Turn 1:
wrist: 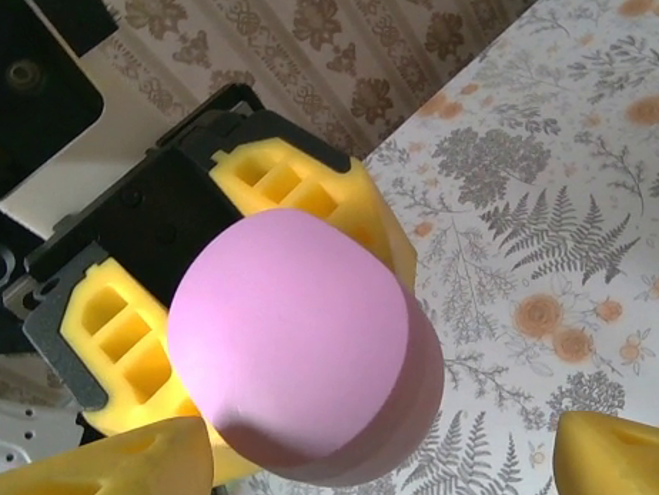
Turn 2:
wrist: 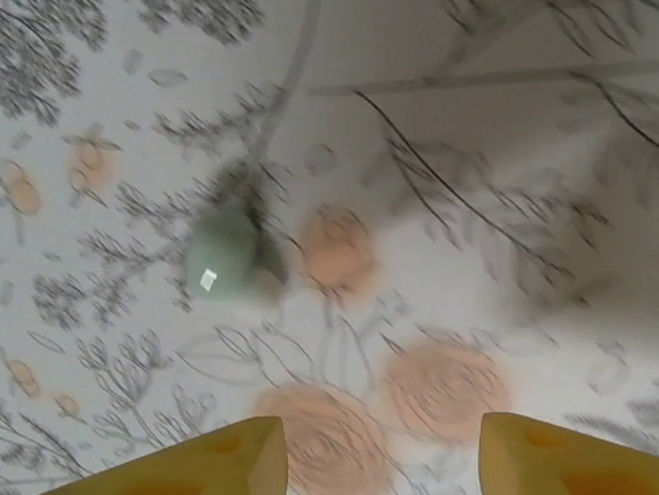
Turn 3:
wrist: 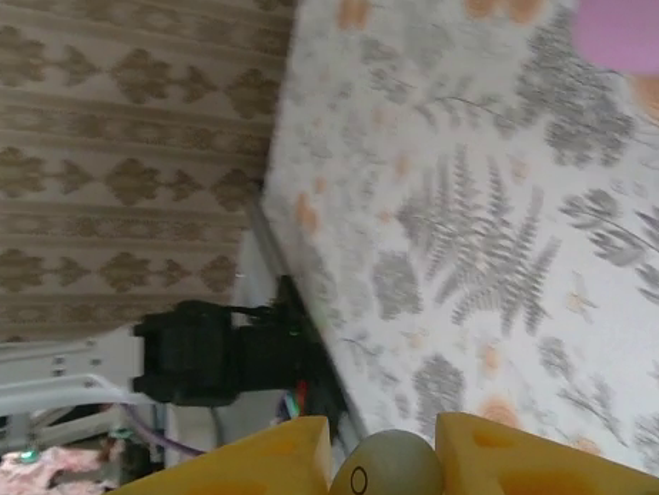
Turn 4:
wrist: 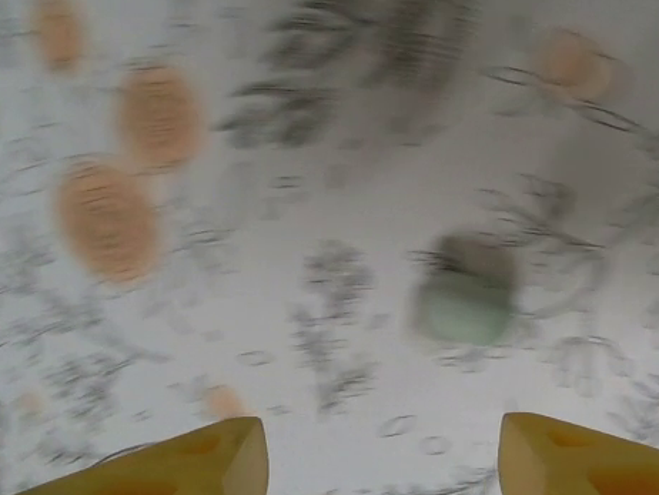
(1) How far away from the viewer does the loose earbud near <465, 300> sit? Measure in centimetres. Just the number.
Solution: 12.8
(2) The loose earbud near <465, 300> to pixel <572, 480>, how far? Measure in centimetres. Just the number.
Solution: 6.4
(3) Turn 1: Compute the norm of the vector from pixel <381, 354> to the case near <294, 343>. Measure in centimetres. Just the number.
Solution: 1.5
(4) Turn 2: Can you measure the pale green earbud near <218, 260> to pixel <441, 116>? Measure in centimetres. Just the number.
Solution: 5.4
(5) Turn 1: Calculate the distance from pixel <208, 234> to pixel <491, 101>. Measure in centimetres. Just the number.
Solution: 56.3
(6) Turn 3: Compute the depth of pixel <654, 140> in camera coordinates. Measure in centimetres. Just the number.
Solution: 20.3
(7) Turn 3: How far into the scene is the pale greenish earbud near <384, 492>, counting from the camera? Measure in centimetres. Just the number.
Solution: 8.1
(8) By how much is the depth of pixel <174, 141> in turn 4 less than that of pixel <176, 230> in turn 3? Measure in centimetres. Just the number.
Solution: 65.3
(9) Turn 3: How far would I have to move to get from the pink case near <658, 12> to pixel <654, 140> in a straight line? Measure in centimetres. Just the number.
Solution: 5.0
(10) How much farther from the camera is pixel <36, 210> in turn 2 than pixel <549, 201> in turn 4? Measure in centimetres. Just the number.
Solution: 4.1
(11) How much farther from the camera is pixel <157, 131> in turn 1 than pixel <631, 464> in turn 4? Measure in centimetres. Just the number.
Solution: 11.2
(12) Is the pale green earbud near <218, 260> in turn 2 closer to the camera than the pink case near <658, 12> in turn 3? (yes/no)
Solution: Yes.
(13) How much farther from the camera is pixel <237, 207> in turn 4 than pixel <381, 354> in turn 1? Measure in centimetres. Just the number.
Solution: 6.3
